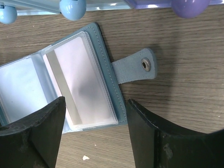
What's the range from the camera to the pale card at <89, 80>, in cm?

Around 15.3 cm.

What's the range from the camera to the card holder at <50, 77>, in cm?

Around 16.8 cm.

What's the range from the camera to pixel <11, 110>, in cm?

Around 17.9 cm.

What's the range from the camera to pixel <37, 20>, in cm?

Around 16.7 cm.

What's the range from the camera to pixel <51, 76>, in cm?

Around 16.7 cm.

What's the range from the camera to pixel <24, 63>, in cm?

Around 16.5 cm.

